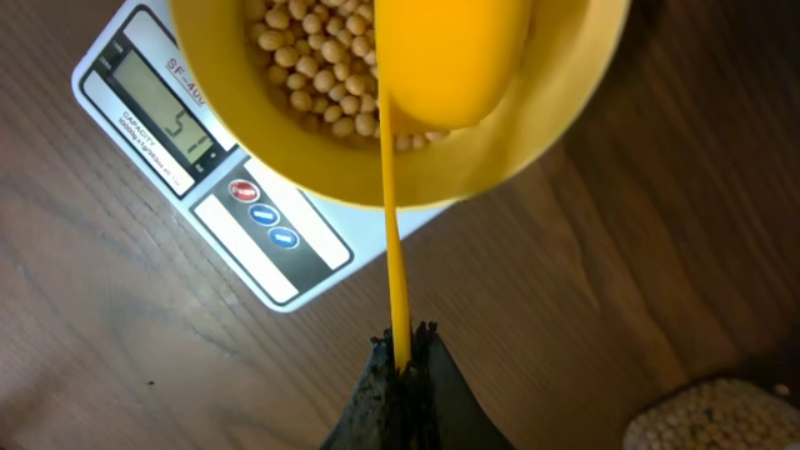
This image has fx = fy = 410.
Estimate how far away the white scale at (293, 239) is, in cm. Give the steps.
Actual size ~ 15.1 cm
Opposite edges: (98, 37), (343, 278)
Apparent size = sqrt((343 - 98)**2 + (278 - 37)**2) = 344 px
Depth = focal length * actual size / apparent size = 410 * 15.1 / 344 = 18.0 cm
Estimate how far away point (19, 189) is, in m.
0.218
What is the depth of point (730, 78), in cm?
17.8
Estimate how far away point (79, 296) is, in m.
0.237
